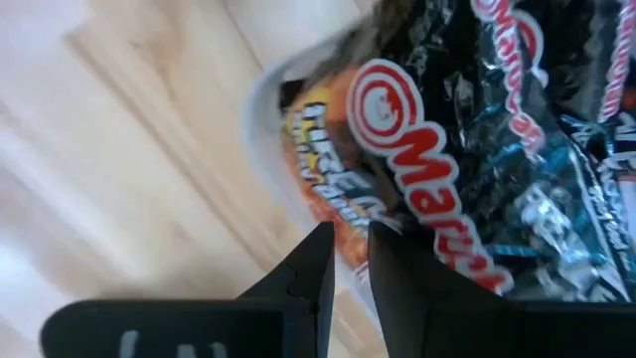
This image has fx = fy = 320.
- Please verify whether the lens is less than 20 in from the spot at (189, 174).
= Yes
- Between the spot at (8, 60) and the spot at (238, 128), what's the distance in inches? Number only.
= 4.6
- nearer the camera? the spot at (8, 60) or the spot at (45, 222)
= spot at (8, 60)
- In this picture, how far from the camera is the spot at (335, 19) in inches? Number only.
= 6.6
